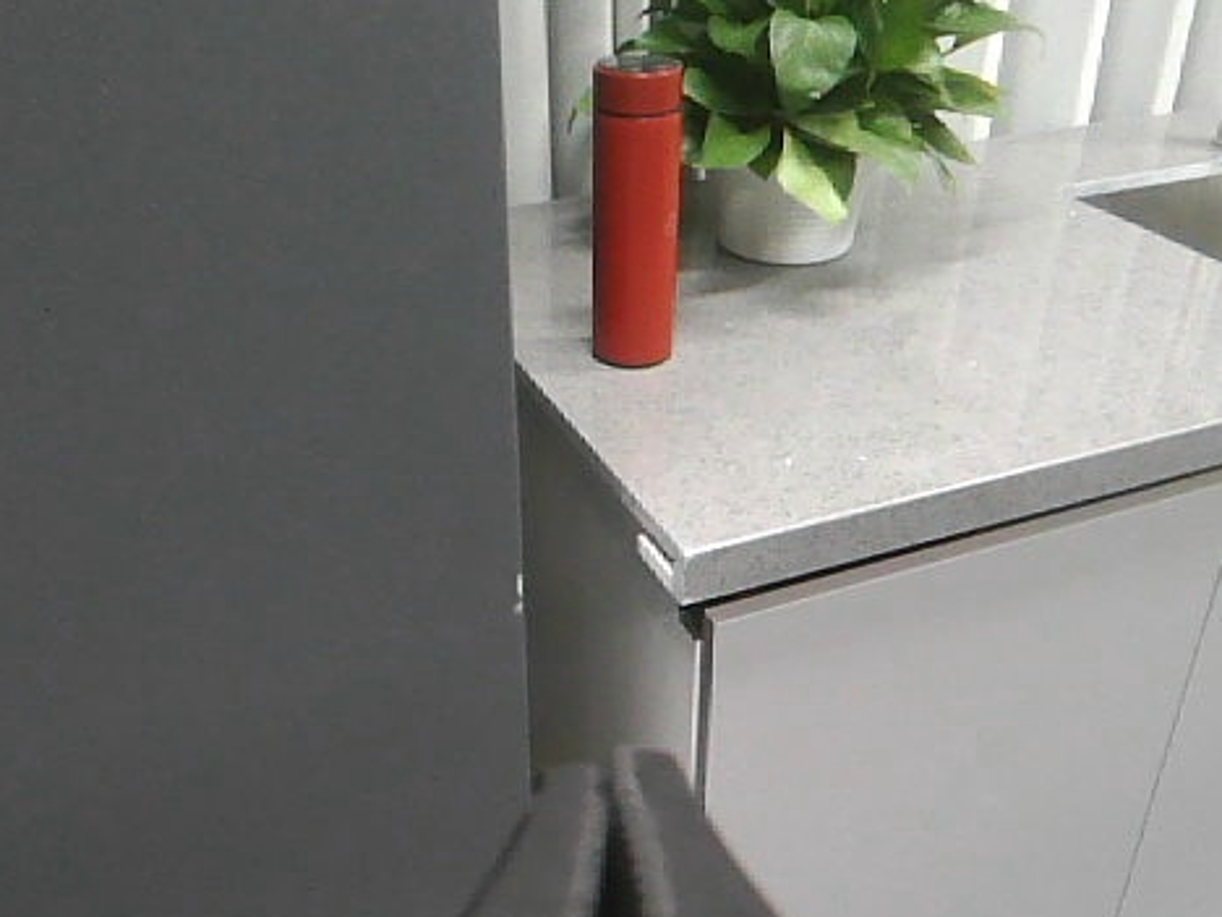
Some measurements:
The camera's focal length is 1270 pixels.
At its longest, the red flask measures roughly 8.9 inches.
To grasp the red flask, the gripper must open about 2.5 inches.
The distance between the lens and the potted plant is 37.9 inches.
The picture puts the red flask at a depth of 36.3 inches.
